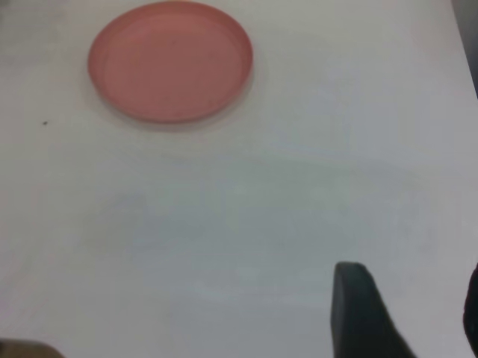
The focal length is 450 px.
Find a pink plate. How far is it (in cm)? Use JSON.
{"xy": [170, 60], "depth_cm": 58.9}
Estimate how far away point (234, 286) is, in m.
0.442
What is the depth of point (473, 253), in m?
0.460
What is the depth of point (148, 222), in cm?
47.6
